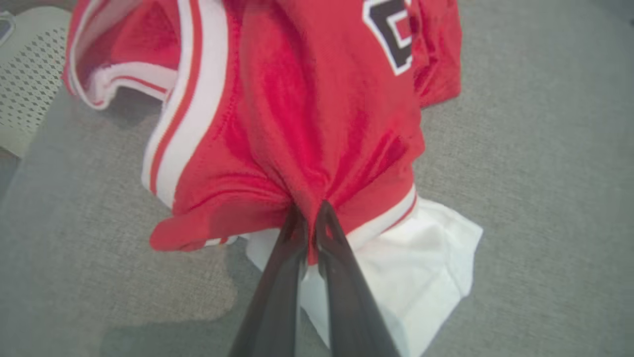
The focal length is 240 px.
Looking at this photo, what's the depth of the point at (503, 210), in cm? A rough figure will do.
Its depth is about 14 cm.

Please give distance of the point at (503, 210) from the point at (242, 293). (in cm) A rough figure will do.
approx 16 cm

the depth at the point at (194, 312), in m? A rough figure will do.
The camera is 0.12 m from the point at (194, 312).

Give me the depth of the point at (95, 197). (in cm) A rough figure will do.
The point at (95, 197) sits about 12 cm away.

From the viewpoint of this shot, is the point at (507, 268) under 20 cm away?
Yes

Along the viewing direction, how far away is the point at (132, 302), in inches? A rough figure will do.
4 in from the camera.

